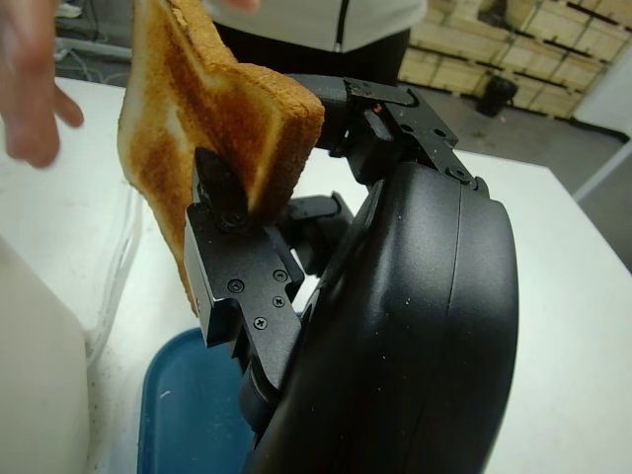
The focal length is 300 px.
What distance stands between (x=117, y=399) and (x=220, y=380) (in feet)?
0.212

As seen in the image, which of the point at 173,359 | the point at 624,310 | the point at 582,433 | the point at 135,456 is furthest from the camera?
the point at 624,310

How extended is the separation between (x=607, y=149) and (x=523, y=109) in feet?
2.946

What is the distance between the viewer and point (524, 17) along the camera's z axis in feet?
7.997

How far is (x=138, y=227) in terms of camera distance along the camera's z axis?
0.280 meters

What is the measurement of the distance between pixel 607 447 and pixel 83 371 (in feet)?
1.310

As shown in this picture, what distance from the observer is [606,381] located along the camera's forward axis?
0.886ft

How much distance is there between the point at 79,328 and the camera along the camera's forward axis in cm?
19.5

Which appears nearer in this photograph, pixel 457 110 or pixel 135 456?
pixel 135 456

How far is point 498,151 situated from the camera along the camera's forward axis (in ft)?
7.542

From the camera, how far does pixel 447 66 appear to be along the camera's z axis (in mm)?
2726

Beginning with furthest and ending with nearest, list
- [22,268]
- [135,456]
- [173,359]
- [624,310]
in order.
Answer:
[624,310]
[173,359]
[135,456]
[22,268]

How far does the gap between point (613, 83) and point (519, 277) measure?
150.67 inches

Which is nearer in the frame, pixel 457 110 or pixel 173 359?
pixel 173 359

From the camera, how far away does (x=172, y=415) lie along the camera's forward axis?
0.186 m

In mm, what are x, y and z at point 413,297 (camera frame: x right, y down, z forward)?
(21, 13, 57)

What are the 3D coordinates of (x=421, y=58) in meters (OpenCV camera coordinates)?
(1.053, -1.576, 2.686)

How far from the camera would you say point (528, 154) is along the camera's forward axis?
7.785ft

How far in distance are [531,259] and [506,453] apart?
0.776 ft

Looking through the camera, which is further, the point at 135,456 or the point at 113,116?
the point at 113,116

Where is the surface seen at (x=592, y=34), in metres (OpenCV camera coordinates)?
(2.480, -1.713, 2.440)

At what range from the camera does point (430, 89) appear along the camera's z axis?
286.8 centimetres

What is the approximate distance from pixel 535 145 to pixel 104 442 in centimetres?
326.4
